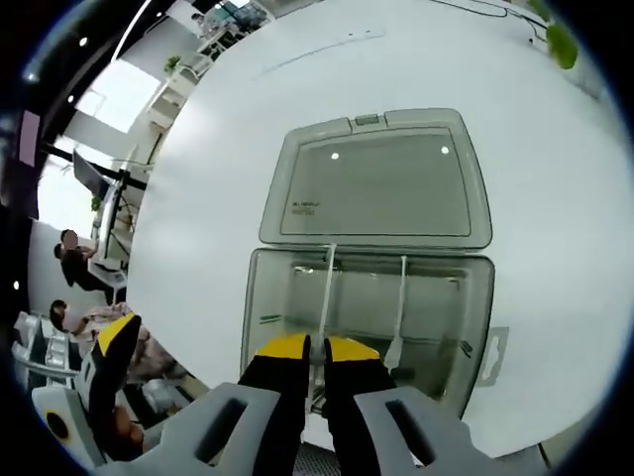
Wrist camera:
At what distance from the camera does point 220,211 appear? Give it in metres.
About 0.257m.
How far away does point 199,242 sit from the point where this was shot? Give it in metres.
About 0.268m.
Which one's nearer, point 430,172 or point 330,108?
Point 430,172.
